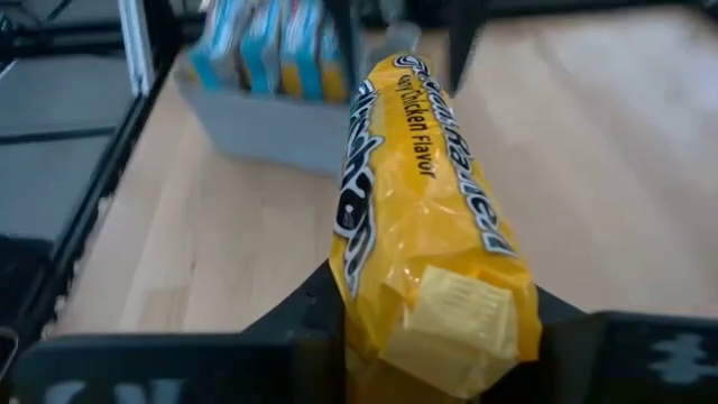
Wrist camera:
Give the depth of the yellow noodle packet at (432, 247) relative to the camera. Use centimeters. 6.4 centimeters.
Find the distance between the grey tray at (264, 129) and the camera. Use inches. 12.3 inches.
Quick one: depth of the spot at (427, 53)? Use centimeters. 46.1 centimeters.
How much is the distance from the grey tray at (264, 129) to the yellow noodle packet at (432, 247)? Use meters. 0.275 meters.
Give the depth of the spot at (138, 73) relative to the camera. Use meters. 0.431 meters.
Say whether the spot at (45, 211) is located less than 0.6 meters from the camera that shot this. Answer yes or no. Yes.
